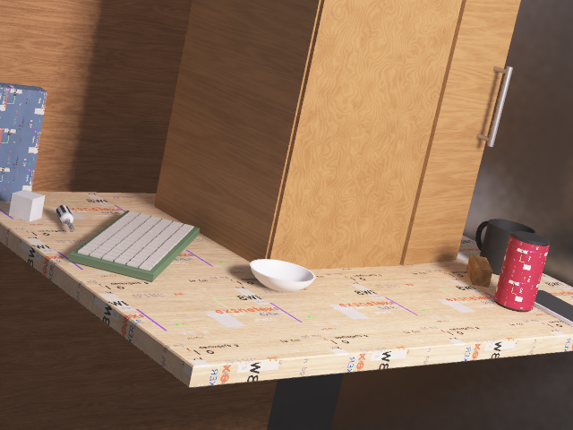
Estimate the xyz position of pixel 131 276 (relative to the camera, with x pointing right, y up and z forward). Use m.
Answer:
(-0.227, -0.090, 1.890)

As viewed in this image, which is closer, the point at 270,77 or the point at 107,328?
the point at 270,77

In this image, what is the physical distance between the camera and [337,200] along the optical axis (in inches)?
82.97

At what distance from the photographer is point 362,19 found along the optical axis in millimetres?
2015

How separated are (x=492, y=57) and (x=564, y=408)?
2.183 ft

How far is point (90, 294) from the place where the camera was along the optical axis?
1802 millimetres

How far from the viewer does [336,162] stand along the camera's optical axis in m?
2.079

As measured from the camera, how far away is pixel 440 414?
263.5 centimetres

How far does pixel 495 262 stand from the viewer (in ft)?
7.630

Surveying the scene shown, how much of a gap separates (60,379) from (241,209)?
2.519 feet

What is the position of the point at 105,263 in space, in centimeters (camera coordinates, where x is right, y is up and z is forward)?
(-26.5, -7.1, 189.2)

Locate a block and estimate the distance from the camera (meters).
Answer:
(26, 205), 2.049 meters

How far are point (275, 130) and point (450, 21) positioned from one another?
1.175ft

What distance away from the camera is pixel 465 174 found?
7.536 ft

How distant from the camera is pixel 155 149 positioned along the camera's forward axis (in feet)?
8.615

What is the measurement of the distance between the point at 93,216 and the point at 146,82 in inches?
19.03

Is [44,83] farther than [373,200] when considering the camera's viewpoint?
Yes

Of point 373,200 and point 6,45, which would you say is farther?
point 6,45
